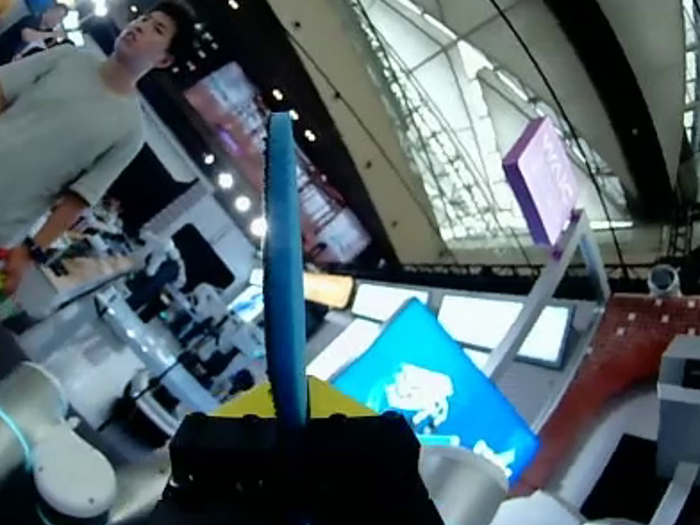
1. How far back from the lens is point (x=452, y=390)? Report lengths in m. Tell me briefly.
It's roughly 1.46m from the lens.
2. Tell me the distance between point (x=545, y=425) and point (x=199, y=184). Report lengths in m. Tell me briefly.
They're about 6.08m apart.
3. Point (x=545, y=425) is how far from the camera? Report lengths in m. Tell me briefly.
I'd say 2.11m.
